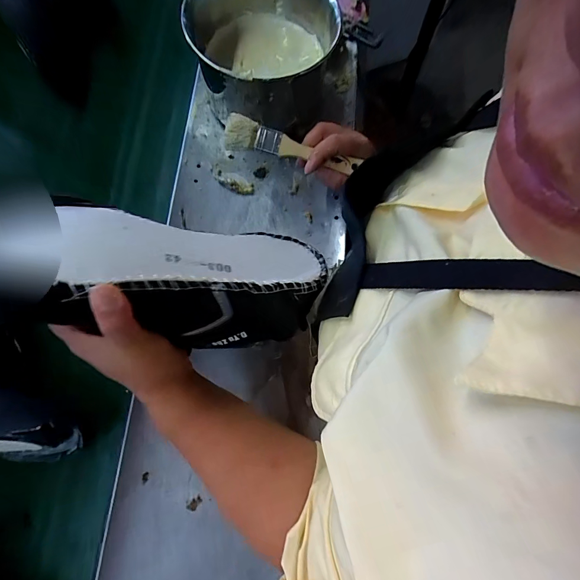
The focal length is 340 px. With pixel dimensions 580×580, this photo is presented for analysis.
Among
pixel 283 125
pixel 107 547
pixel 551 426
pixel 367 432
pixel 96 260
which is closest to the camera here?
pixel 551 426

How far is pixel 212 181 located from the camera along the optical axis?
0.454 meters

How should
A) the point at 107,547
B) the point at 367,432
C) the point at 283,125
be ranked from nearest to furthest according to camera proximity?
the point at 367,432 → the point at 107,547 → the point at 283,125

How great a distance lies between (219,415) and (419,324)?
18.1 centimetres

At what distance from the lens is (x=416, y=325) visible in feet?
0.583

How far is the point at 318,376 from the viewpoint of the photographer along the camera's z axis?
249mm

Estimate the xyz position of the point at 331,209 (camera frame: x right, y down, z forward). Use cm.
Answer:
(5.4, -10.4, 44.2)

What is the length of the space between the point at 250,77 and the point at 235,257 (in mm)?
216

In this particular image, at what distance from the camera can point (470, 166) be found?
248 mm

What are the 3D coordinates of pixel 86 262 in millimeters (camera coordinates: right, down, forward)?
(-133, -18, 222)

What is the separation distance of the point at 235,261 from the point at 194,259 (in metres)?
0.033

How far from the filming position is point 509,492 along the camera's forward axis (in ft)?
0.383

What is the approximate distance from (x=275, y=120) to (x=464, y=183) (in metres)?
0.275

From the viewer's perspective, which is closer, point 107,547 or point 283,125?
point 107,547

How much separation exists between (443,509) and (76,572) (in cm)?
50.2

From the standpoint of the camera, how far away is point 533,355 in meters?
0.141

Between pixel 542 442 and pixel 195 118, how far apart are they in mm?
507

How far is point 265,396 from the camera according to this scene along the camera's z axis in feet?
1.274

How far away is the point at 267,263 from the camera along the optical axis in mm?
283

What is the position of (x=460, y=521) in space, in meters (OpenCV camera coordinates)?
(0.063, 0.086, 0.126)

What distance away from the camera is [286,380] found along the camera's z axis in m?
0.397

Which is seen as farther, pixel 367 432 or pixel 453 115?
pixel 453 115

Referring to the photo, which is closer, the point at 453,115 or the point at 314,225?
the point at 314,225
